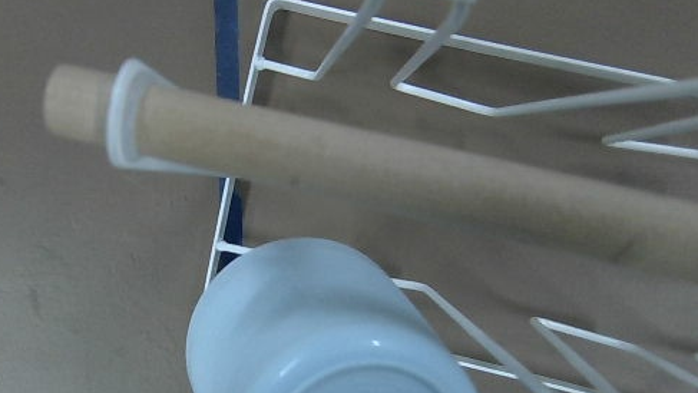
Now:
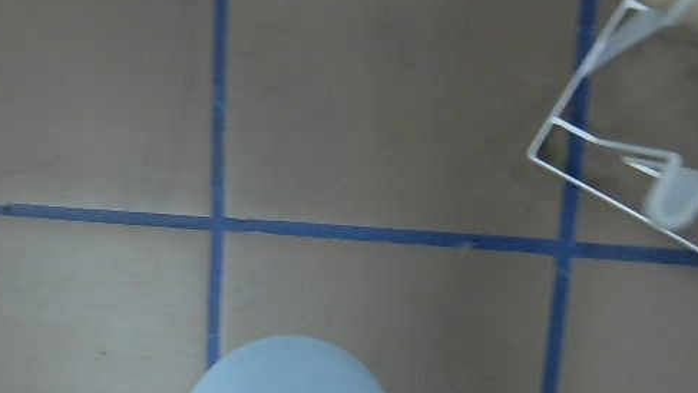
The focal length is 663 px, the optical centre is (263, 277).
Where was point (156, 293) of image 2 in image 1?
out of view
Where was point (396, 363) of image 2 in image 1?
out of view
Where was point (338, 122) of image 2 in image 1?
out of view
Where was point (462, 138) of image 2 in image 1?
[78, 282]
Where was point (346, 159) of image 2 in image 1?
out of view
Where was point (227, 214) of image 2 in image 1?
out of view
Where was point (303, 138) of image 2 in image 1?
out of view
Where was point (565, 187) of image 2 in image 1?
hidden
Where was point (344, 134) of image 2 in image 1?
out of view
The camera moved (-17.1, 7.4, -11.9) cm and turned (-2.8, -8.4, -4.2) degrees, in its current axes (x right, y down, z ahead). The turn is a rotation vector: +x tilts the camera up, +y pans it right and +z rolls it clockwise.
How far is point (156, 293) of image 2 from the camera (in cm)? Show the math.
Same point in image 1: out of view, so can't triangulate
Depth by eye: about 51.2 cm
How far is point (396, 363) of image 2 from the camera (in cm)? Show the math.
Same point in image 1: out of view, so can't triangulate
Depth by eye: about 47.2 cm
